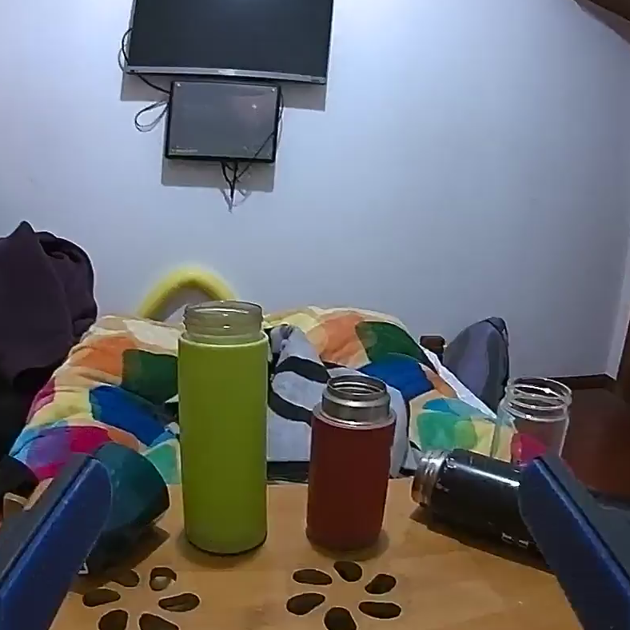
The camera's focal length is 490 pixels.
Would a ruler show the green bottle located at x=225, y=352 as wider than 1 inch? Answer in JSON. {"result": true}
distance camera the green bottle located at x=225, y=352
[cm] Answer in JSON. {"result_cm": 30.3}
